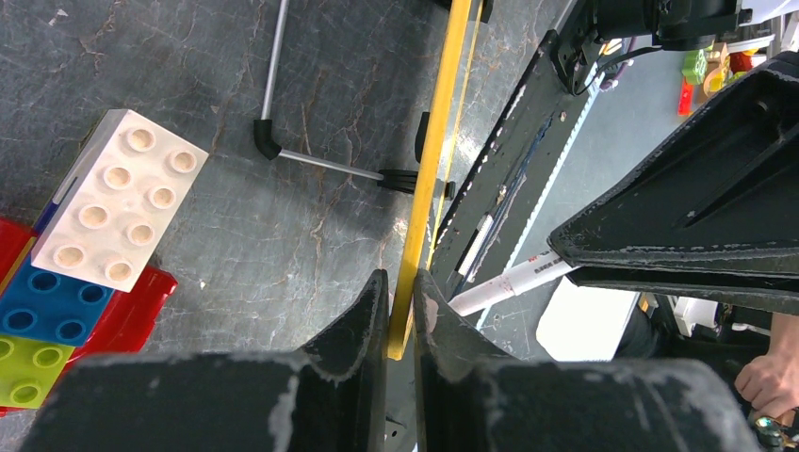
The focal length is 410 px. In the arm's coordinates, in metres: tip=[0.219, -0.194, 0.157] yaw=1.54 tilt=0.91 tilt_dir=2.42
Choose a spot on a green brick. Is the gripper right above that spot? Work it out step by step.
Green brick: at (31, 358)
Where the gripper would land: (254, 215)
Offset right in the picture ~ -0.112 m
Offset up in the picture ~ -0.036 m
Picture right, in the arm's axes = (cos(yaw), sin(yaw)) = (cos(1.54), sin(1.54)) = (0.031, 1.000)
Picture up, in the arm's axes = (-sin(yaw), cos(yaw)) = (-1.000, 0.031)
Move = offset right * picture right + offset up * picture up = -0.112 * (0.031, 1.000) + (-0.036) * (-1.000, 0.031) = (0.033, -0.113) m
New position = tip + move = (0.219, -0.194) + (0.033, -0.113) = (0.252, -0.307) m
Distance to move = sqrt(0.033**2 + (-0.113)**2) = 0.118 m
Lined up (within 0.02 m)? 0.118 >= 0.02, so no
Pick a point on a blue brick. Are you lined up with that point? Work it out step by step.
Blue brick: at (54, 303)
Where the gripper would land: (254, 215)
Offset right in the picture ~ -0.102 m
Offset up in the picture ~ -0.012 m
Picture right, in the arm's axes = (cos(yaw), sin(yaw)) = (cos(1.54), sin(1.54)) = (0.031, 1.000)
Picture up, in the arm's axes = (-sin(yaw), cos(yaw)) = (-1.000, 0.031)
Move = offset right * picture right + offset up * picture up = -0.102 * (0.031, 1.000) + (-0.012) * (-1.000, 0.031) = (0.009, -0.102) m
New position = tip + move = (0.219, -0.194) + (0.009, -0.102) = (0.228, -0.296) m
Distance to move = sqrt(0.009**2 + (-0.102)**2) = 0.102 m
Lined up (within 0.02 m)? 0.102 >= 0.02, so no
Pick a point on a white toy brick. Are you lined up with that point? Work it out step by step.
White toy brick: at (137, 167)
Where the gripper would land: (254, 215)
Offset right in the picture ~ -0.069 m
Offset up in the picture ~ 0.040 m
Picture right, in the arm's axes = (cos(yaw), sin(yaw)) = (cos(1.54), sin(1.54)) = (0.031, 1.000)
Picture up, in the arm's axes = (-sin(yaw), cos(yaw)) = (-1.000, 0.031)
Move = offset right * picture right + offset up * picture up = -0.069 * (0.031, 1.000) + 0.040 * (-1.000, 0.031) = (-0.042, -0.068) m
New position = tip + move = (0.219, -0.194) + (-0.042, -0.068) = (0.177, -0.262) m
Distance to move = sqrt((-0.042)**2 + (-0.068)**2) = 0.080 m
Lined up (within 0.02 m)? 0.080 >= 0.02, so no
